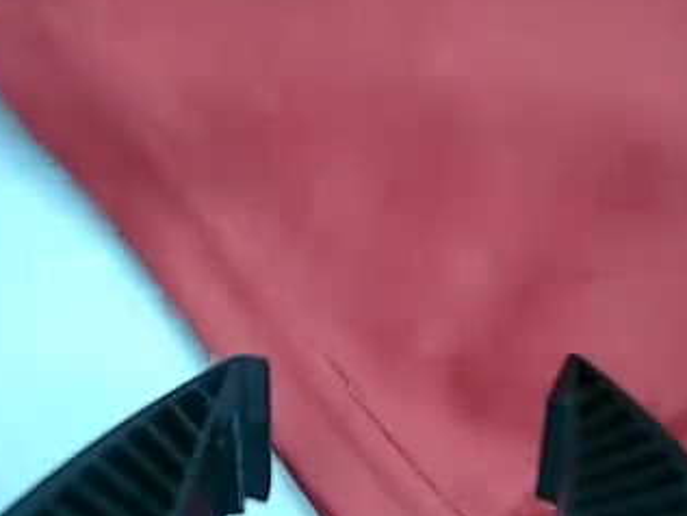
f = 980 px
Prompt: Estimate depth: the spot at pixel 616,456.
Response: The spot at pixel 616,456 sits about 4.2 inches away.

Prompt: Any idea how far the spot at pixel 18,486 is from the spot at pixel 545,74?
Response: My estimate is 5.5 inches.

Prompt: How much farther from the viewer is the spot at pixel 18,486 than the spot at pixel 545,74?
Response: I'd say 1.4 inches.

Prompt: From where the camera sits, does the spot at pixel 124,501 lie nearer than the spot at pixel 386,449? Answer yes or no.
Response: Yes.

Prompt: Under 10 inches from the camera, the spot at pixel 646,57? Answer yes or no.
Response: Yes.

